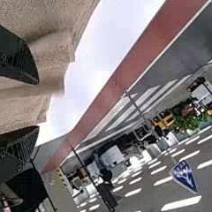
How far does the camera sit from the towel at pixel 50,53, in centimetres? 28.0
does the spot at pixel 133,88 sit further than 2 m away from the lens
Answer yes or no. Yes
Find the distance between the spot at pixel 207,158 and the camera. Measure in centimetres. 705.7
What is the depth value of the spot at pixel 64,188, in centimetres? 619.4
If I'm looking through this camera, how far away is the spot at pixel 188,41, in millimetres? 3266
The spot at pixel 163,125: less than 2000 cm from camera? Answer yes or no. Yes
